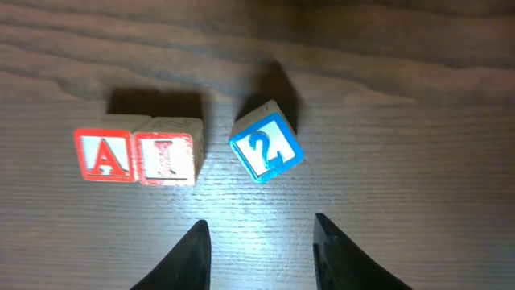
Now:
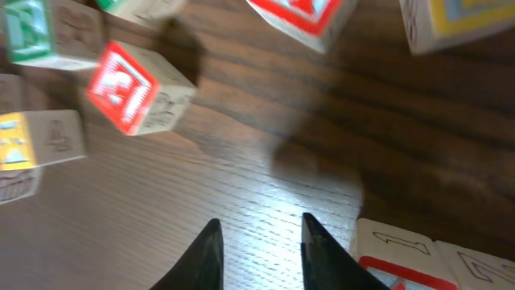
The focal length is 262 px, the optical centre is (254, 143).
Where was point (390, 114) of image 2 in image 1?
[54, 33]
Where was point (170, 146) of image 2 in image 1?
out of view
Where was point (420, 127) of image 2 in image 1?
[77, 39]
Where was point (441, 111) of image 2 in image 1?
[84, 24]
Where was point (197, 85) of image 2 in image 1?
out of view
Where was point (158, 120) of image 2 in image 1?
out of view
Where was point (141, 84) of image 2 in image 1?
out of view
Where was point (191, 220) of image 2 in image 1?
out of view
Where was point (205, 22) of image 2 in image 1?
out of view
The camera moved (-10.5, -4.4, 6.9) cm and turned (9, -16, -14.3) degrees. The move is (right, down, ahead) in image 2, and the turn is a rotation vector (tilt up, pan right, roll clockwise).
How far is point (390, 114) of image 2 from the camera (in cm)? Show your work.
In image 1: (54, 33)
Lens distortion: small
Corrected for the turn = (54, 33) rotated by (-9, 16, 14.3) degrees = (180, 61)
Disparity in x = 180 - 390 = -210 px
Pixels from centre = 180 - 254 = -74 px
Depth = (focal length × move right - pixels from centre × move ahead) / disparity = (262 × (-10.5) - (-74) × 6.9) / (-210) = (-2751 - (-510.6)) / (-210) = -2240.4 / (-210) = 10.7 cm
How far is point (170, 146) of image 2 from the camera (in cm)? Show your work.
In image 1: out of view, so can't triangulate
Estimated depth ≈ 14.3 cm
